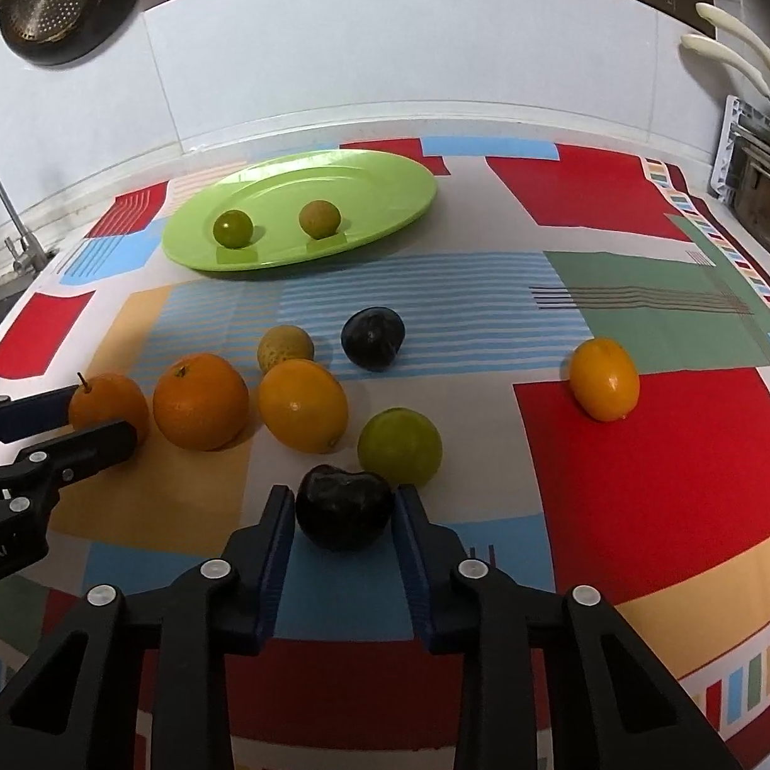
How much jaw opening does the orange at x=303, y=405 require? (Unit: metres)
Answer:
I'd estimate 0.037 m.
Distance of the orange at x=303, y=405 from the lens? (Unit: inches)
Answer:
Depth: 5.3 in.
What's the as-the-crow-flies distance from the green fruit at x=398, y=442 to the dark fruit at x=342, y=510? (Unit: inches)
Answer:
That's roughly 1.2 in.
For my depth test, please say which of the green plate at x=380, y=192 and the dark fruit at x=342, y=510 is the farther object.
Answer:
Looks like the green plate.
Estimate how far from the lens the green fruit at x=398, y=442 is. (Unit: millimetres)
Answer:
Maybe 124 mm.
